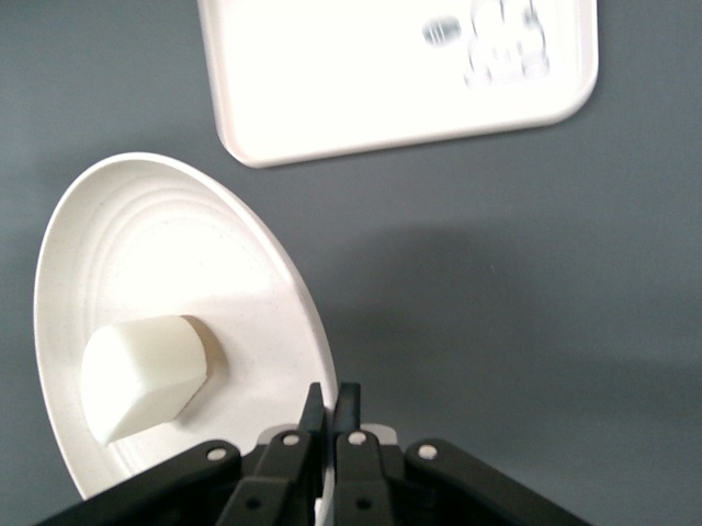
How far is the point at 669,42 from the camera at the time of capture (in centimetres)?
28.5

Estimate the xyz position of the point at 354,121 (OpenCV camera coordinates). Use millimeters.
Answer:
(1, -121, 358)

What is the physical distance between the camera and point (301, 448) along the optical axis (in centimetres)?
11.7

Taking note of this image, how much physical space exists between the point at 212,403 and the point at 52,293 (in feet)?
0.345

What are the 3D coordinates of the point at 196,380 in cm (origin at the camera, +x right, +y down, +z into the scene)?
(-7.1, 5.3, 19.1)

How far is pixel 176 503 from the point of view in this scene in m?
0.098

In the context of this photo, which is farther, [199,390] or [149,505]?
[199,390]

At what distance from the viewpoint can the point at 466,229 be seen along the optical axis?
34.8 centimetres

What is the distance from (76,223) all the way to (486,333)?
0.984 ft

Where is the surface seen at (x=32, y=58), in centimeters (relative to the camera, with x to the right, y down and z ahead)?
(-34.7, -22.3, 45.5)

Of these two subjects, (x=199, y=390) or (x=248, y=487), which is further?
(x=199, y=390)

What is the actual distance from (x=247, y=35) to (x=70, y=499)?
2.038 feet

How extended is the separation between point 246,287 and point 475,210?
225 mm

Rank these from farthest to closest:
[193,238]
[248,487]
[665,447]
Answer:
[665,447] > [193,238] > [248,487]

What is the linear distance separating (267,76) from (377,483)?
36.4 centimetres

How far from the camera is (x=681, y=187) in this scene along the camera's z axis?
297 mm

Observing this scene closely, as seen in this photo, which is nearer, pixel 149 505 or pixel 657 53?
pixel 149 505

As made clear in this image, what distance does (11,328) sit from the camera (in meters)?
0.543

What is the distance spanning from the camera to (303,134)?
374 millimetres

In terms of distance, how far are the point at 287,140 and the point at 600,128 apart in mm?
250

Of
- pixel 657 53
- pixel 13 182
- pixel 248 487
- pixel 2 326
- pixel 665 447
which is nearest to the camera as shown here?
pixel 248 487

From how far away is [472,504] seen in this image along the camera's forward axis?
0.305 feet

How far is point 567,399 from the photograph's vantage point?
34.6 cm
